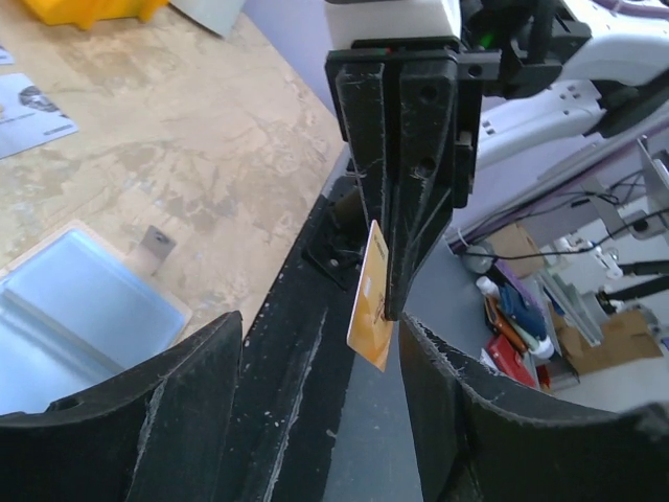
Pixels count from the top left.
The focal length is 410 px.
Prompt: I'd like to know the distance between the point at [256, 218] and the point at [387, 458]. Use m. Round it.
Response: Around 0.27 m.

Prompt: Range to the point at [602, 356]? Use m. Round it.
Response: The depth is 2.57 m.

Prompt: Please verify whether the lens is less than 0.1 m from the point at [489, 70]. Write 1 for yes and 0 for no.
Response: 0

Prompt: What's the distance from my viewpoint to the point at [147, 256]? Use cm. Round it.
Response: Roughly 29 cm.

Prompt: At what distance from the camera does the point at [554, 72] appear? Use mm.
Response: Its depth is about 272 mm.

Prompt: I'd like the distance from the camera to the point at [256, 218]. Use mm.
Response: 422 mm, roughly.

